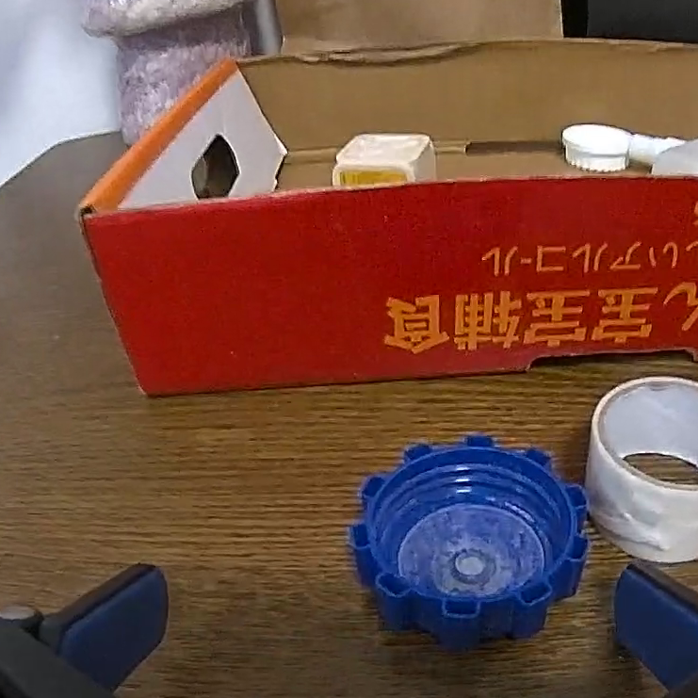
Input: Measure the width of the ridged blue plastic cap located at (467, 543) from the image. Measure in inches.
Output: 2.0 inches
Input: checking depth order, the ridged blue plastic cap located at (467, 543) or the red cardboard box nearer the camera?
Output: The ridged blue plastic cap
